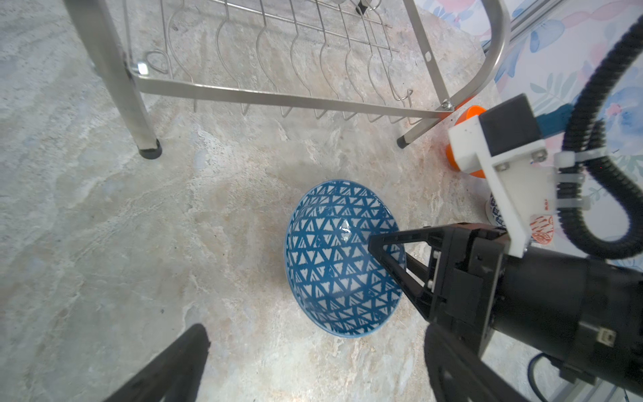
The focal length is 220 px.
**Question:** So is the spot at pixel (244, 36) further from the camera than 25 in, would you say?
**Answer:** no

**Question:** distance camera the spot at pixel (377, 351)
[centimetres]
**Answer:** I'd say 23.1 cm.

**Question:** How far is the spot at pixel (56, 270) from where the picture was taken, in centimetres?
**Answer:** Close to 14.4 cm.

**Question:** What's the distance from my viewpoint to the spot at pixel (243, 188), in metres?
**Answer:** I'd say 0.213 m.

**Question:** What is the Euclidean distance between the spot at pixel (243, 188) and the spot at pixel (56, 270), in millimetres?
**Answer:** Estimated: 131 mm.

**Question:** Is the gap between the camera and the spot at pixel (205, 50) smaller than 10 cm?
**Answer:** no

